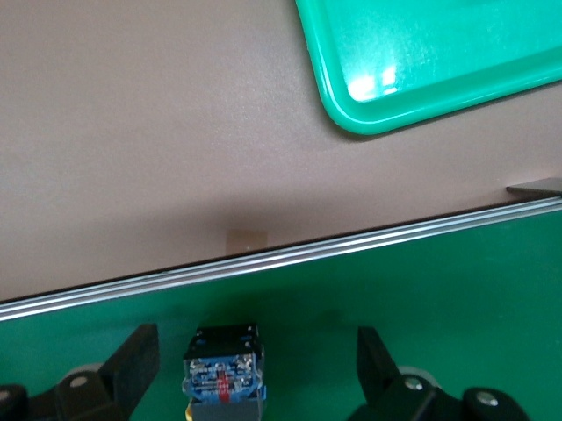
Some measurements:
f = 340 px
1. Distance of the spot at pixel (137,135) from the lens? [inches] Reply in plain English.
The camera is 9.2 inches from the spot at pixel (137,135).
2. How much more distant from the viewpoint is the spot at pixel (522,374) than the spot at pixel (212,376)? [inches] Reply in plain English.
by 1.5 inches
3. Is the spot at pixel (94,145) or is the spot at pixel (518,388) the farther one from the camera? Reply in plain English.
Probably the spot at pixel (94,145).
